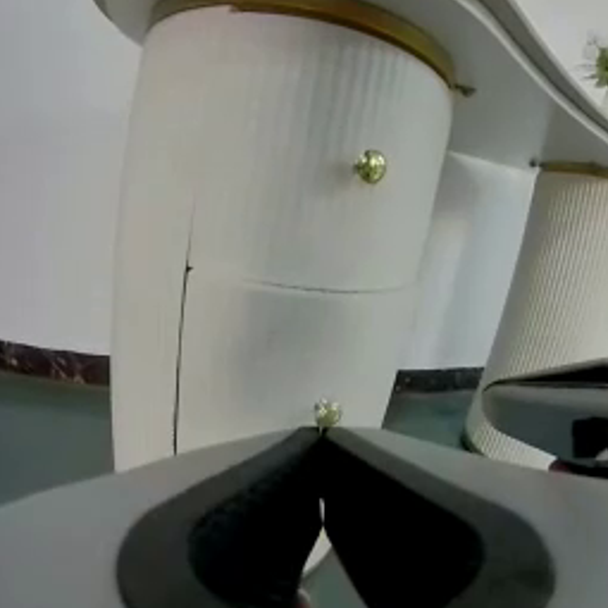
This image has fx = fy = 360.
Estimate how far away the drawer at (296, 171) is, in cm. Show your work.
Actual span ≈ 21.5 cm
Edge pixels: (286, 284), (311, 23)
Apparent span = √((311 - 286)² + (284 - 23)²) = 262 px
Depth = focal length · actual span / apparent span = 360 · 21.5 / 262 = 29.5 cm
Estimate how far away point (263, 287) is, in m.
0.295
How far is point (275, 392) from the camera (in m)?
0.309
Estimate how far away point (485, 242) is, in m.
1.040
